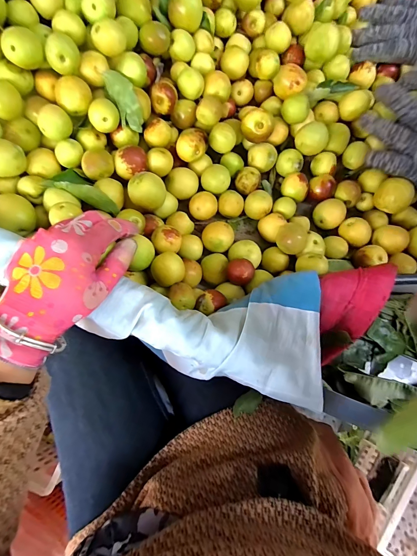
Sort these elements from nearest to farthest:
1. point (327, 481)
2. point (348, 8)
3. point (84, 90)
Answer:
point (84, 90) → point (327, 481) → point (348, 8)

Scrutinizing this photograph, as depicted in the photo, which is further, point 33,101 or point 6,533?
point 33,101

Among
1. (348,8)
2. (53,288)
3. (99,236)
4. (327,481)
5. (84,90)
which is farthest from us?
(348,8)

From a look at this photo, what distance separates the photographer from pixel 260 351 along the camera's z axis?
261 mm

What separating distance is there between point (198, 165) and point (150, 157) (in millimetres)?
64

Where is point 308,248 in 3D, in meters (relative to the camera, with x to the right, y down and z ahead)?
(0.118, -0.034, 0.355)

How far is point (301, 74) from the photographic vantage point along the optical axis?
0.375 m

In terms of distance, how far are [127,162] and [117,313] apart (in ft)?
0.567

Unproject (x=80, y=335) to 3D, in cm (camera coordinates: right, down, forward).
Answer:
(-16.2, 7.3, 37.1)

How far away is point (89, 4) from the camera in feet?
1.025

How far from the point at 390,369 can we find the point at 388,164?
0.244 meters

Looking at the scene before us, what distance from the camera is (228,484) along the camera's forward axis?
0.325 meters

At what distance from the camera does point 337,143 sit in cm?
40.1

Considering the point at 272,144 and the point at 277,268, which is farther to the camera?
the point at 272,144

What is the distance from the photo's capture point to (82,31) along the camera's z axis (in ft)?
1.040

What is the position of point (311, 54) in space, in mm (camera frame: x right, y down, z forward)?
(138, -302, 404)

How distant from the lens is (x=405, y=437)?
0.194 meters

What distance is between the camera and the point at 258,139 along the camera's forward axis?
1.239 feet

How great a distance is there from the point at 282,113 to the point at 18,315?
0.378 metres

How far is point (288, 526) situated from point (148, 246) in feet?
0.987

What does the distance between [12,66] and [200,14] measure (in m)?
0.228

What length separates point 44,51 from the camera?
11.75 inches

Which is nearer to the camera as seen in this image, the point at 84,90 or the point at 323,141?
the point at 84,90
